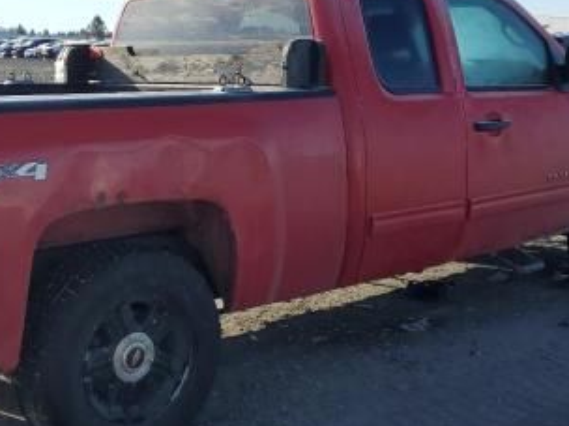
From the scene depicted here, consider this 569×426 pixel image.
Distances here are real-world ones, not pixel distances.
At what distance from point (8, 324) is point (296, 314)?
290 cm

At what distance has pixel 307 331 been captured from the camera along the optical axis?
5.76 metres

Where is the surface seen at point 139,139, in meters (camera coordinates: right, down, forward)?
(-0.56, -0.29, 3.71)

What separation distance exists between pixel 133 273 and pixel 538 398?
219 centimetres

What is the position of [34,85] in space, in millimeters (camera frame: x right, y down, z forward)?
(-1538, -792, 5830)

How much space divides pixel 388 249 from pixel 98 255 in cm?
170

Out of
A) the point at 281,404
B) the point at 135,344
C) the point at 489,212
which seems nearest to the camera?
the point at 135,344

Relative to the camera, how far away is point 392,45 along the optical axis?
16.5ft

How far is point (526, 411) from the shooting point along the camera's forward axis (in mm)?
4669

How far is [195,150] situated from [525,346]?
8.62 ft

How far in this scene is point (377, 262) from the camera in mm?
4923

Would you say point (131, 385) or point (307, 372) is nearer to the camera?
point (131, 385)

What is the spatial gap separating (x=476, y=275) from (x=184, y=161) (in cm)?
386

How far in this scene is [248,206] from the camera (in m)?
4.15

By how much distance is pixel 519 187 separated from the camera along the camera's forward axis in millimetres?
5714

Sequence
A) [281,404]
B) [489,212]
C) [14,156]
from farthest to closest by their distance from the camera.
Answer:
[489,212]
[281,404]
[14,156]

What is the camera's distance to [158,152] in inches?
149

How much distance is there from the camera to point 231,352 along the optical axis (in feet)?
17.5

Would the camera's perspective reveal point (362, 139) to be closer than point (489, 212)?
Yes

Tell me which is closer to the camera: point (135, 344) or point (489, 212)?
point (135, 344)

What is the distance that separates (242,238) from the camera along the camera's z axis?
416cm

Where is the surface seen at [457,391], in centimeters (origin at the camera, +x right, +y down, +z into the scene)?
(85, 89, 491)

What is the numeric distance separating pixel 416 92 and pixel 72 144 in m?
2.16
